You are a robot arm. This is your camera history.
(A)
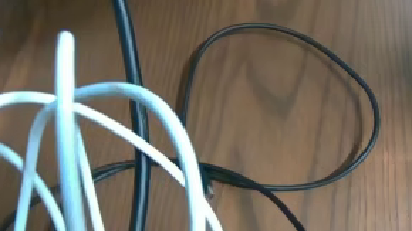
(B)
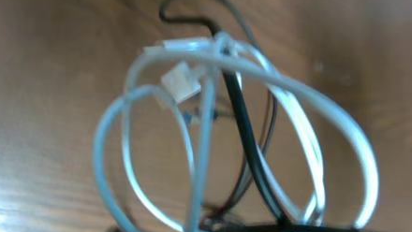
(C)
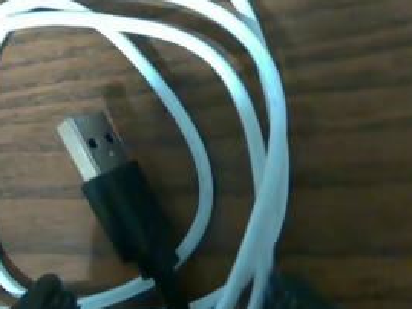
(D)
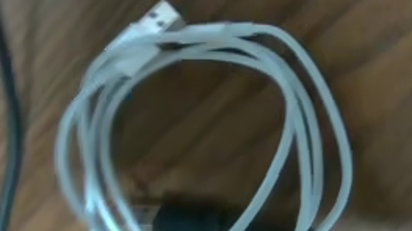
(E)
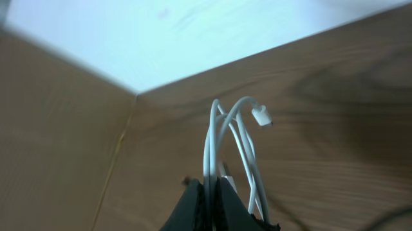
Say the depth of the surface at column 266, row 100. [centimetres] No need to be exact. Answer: 35 centimeters.
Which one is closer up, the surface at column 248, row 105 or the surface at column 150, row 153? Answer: The surface at column 248, row 105.
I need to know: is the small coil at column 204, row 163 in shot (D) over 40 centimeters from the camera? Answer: Nope.
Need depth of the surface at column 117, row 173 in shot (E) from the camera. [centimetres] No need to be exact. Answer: 56 centimeters.
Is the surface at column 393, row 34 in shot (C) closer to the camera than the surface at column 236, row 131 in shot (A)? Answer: Yep.
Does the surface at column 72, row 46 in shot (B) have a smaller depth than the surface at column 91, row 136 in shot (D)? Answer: Nope.
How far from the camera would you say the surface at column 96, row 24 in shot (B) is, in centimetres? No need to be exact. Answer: 23 centimeters.
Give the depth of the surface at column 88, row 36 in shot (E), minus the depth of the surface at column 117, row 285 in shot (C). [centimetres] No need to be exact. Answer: 35 centimeters.
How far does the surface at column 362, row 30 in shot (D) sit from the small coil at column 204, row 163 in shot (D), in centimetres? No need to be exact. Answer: 7 centimeters.
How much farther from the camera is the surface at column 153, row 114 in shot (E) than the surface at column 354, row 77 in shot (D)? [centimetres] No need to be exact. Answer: 40 centimeters.
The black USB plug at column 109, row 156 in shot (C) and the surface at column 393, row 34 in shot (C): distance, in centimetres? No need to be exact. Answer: 6 centimeters.
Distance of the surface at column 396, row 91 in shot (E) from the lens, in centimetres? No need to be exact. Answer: 24 centimeters.
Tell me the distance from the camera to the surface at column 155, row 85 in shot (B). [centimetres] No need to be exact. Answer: 27 centimeters.
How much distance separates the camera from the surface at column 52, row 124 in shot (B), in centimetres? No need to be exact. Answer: 22 centimeters.
